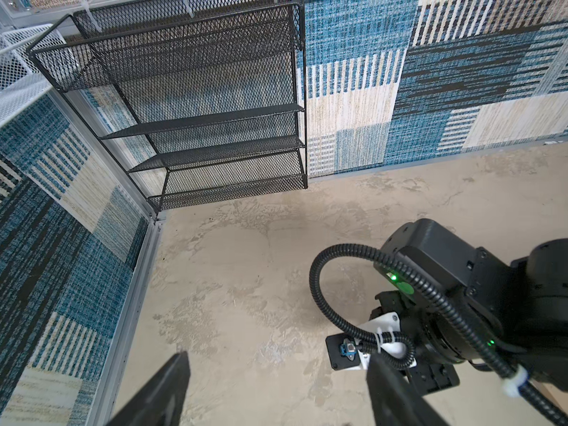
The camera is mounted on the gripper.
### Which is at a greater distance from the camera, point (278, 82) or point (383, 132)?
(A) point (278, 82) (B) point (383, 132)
B

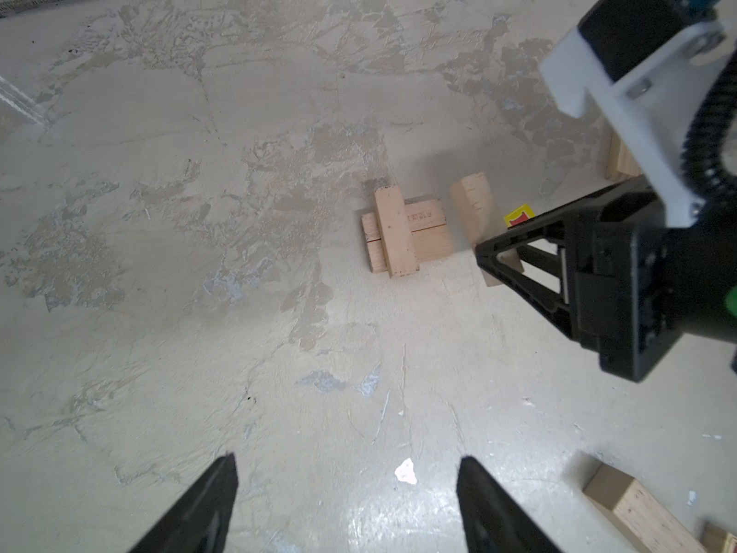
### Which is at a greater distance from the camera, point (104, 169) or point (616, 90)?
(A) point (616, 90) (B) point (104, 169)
B

